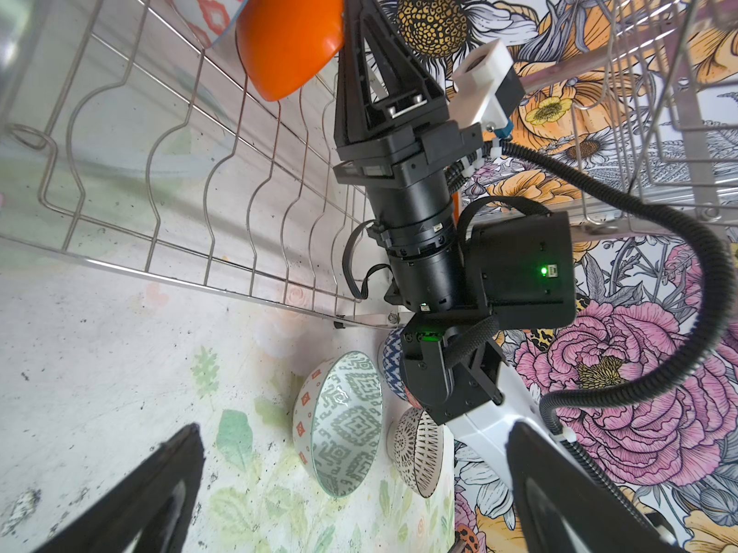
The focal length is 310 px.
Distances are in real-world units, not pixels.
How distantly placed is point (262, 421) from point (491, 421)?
0.635ft

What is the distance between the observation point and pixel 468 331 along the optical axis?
230 millimetres

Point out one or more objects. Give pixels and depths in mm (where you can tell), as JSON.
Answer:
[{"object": "black-patterned white bowl", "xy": [418, 450]}, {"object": "grey-green bowl", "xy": [342, 421], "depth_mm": 350}, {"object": "navy zigzag bowl", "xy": [391, 368], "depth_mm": 421}, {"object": "plain orange bowl", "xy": [287, 48], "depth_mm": 186}]

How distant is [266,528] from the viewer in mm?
276

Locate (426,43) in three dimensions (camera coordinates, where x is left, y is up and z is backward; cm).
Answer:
(-7.9, 30.1, -42.1)

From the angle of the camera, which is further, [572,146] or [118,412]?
[572,146]

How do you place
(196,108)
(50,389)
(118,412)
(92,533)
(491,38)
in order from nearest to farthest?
1. (92,533)
2. (50,389)
3. (118,412)
4. (196,108)
5. (491,38)

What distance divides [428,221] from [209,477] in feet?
0.79

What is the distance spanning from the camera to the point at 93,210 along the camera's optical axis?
18.1cm

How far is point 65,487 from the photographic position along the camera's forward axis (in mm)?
165

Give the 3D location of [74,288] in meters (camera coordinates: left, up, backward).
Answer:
(0.169, -0.006, -0.172)

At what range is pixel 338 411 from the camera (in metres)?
0.35

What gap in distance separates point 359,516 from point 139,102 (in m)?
0.46

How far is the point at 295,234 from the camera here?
0.33 meters

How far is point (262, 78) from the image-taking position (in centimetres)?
20.3

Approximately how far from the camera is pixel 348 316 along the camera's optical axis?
0.40 meters

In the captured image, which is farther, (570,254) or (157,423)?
(157,423)

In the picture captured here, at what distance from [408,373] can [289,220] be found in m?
0.19
